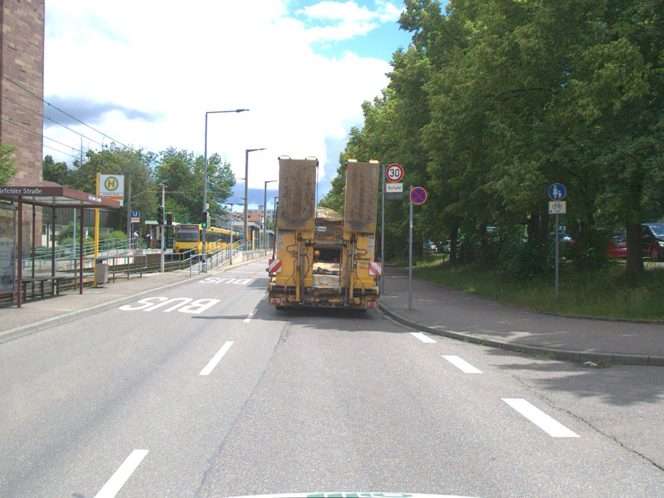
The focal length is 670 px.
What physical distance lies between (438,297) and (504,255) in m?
7.58

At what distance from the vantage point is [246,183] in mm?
59332

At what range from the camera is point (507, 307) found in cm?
1786

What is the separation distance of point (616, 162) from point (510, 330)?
4.14 metres

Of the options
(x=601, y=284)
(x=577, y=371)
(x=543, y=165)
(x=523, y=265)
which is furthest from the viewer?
(x=523, y=265)

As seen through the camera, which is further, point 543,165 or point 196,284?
point 196,284

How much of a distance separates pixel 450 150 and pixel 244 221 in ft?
136

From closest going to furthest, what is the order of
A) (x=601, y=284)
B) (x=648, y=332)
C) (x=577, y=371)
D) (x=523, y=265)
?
(x=577, y=371) < (x=648, y=332) < (x=601, y=284) < (x=523, y=265)

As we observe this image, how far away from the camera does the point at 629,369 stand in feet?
30.5

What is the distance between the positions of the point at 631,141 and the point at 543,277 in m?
12.5

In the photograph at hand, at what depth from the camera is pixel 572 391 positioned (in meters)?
7.65

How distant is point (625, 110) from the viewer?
14.1 m

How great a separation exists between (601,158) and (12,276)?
12640mm

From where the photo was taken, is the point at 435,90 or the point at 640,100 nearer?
the point at 640,100

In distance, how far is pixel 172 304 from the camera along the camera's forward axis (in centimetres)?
1728

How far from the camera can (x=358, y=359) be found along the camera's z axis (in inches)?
378

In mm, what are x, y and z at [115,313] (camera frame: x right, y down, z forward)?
(-4729, 1354, 14628)

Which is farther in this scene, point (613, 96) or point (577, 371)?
point (613, 96)

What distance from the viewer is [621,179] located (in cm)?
1389

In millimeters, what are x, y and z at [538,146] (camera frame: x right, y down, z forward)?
(5151, -2436, 16781)

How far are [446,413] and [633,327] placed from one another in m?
7.41

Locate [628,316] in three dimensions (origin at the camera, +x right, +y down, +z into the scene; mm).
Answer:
(5873, 1272, 13342)

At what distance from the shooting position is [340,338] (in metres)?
12.0
